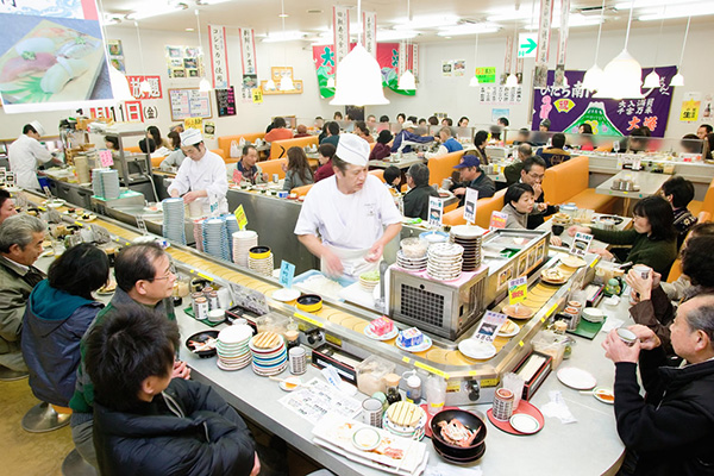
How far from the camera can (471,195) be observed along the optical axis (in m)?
3.34

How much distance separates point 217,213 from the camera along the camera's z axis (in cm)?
415

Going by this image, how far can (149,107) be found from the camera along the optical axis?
1145 centimetres

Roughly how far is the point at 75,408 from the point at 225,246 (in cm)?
174

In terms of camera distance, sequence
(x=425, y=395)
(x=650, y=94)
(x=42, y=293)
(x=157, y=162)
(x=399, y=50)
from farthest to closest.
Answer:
(x=399, y=50), (x=650, y=94), (x=157, y=162), (x=42, y=293), (x=425, y=395)

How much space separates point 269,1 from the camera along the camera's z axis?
723 centimetres

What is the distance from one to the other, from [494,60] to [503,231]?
42.2 ft

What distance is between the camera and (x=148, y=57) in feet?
37.0

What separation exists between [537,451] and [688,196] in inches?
155

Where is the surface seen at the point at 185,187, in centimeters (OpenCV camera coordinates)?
(-203, -60, 516)

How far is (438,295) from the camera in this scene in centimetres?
222

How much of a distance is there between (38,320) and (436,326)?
7.24 feet

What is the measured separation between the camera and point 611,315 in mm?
2912

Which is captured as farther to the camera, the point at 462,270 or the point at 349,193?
the point at 349,193

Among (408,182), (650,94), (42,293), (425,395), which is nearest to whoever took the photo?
(425,395)

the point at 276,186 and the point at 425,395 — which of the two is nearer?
the point at 425,395

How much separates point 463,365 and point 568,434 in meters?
0.51

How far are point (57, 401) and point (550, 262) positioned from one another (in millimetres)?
3434

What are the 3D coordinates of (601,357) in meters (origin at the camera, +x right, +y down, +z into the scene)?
(1.38, 0.67, 2.46)

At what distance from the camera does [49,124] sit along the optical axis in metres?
10.2

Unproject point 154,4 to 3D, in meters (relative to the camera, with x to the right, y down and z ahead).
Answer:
(-3.55, -4.09, 7.66)

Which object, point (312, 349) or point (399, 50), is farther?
point (399, 50)

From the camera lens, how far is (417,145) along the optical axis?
1042cm
